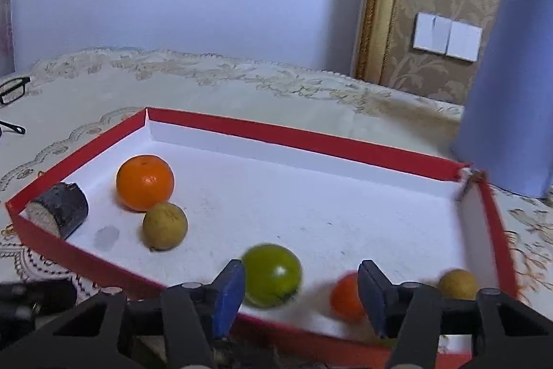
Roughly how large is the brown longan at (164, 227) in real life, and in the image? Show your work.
Physical span ~ 3.1 cm
Endpoints: (161, 251), (168, 201)
Apparent span = sqrt((168 - 161)**2 + (251 - 201)**2) = 50 px
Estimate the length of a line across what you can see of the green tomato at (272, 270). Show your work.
Physical span ~ 3.4 cm
Endpoints: (271, 243), (274, 307)
Apparent span = sqrt((274 - 271)**2 + (307 - 243)**2) = 64 px
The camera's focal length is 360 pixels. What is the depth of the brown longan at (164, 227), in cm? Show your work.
Depth = focal length * physical span / apparent span = 360 * 3.1 / 50 = 22.3 cm
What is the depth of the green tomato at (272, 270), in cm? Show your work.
Depth = focal length * physical span / apparent span = 360 * 3.4 / 64 = 19.1 cm
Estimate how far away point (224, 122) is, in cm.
32.0
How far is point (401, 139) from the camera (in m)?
0.415
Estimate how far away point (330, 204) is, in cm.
27.8
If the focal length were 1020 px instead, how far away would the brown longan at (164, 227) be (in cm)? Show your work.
Depth = focal length * physical span / apparent span = 1020 * 3.1 / 50 = 63.2 cm
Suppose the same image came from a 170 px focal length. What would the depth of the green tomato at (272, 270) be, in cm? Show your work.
Depth = focal length * physical span / apparent span = 170 * 3.4 / 64 = 9.0 cm
